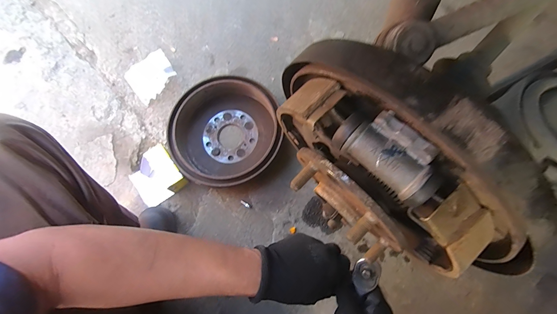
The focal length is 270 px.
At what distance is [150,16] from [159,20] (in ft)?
0.109

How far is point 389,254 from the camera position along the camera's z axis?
0.597 m

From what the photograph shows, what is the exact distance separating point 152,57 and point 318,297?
0.713 m

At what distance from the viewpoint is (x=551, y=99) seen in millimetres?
289

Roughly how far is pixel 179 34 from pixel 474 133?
819mm

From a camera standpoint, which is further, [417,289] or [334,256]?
[417,289]

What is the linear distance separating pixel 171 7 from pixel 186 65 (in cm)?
21.3

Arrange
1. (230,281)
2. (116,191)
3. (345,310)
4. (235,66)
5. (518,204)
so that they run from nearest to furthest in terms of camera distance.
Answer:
(518,204) < (230,281) < (345,310) < (116,191) < (235,66)

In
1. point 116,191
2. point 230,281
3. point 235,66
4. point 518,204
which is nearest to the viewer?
point 518,204

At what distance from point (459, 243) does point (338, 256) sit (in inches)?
8.26

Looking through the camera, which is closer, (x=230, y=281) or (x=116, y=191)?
(x=230, y=281)

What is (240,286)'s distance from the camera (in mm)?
310

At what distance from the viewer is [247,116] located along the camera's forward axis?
681 mm

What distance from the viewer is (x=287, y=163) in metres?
0.643

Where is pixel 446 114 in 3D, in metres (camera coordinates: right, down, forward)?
(0.093, -0.024, 0.150)

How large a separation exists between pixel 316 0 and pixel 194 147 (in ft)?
1.777

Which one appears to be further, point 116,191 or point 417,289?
point 116,191

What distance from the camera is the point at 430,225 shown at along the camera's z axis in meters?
0.184

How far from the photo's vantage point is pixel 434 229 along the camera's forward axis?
186mm

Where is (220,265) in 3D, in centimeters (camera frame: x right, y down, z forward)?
(-6.6, 12.2, 30.6)

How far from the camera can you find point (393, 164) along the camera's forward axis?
18.5 cm

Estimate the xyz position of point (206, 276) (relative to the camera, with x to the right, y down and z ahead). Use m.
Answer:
(-0.079, 0.131, 0.298)

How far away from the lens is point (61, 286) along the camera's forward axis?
0.231 meters
